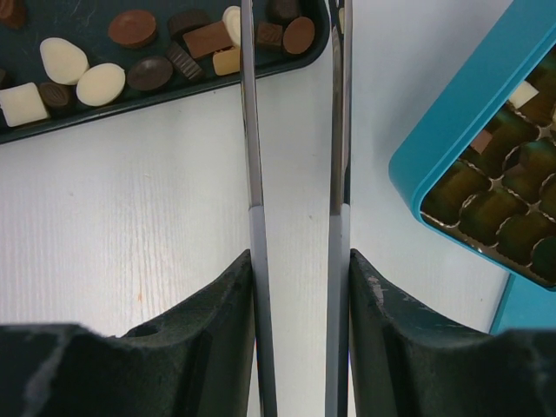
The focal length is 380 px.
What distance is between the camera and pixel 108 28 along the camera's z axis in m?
0.316

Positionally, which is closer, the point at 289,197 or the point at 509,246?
the point at 509,246

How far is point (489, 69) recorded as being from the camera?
231 millimetres

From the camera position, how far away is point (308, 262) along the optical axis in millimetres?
357

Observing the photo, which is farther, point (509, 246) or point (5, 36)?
point (5, 36)

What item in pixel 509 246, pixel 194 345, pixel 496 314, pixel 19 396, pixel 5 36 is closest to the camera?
pixel 19 396

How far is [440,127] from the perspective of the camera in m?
0.248

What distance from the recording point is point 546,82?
9.70 inches

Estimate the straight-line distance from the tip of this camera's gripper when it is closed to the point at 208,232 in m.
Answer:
0.204

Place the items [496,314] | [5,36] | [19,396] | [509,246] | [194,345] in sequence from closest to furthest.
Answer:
[19,396]
[194,345]
[509,246]
[5,36]
[496,314]

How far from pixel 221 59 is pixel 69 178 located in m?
0.158

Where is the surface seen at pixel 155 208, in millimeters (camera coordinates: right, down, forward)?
(-105, 0, 332)

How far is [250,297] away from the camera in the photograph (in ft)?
0.388

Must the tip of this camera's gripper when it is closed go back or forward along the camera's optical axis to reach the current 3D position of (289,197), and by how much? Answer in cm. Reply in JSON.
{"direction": "forward", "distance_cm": 20.1}

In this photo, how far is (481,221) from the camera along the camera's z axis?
0.279 m

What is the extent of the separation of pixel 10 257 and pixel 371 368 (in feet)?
1.082

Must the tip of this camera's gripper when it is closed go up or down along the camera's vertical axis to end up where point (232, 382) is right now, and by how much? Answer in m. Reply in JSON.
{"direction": "down", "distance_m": 0.022}

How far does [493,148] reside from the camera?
0.873 feet

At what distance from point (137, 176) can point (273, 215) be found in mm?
121

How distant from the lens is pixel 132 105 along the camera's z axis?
0.985 ft

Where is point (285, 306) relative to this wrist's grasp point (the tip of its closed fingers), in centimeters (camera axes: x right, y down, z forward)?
(-0.2, 7.3, 20.6)

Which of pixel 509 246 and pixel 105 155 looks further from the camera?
pixel 105 155

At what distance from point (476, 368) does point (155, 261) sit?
1.056ft

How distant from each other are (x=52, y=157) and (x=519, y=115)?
36.1cm

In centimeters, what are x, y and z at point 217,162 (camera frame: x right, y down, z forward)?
(-5.3, -4.0, 33.8)

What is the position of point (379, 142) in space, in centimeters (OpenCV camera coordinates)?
(9.9, -6.5, 36.1)

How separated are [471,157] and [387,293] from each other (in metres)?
0.215
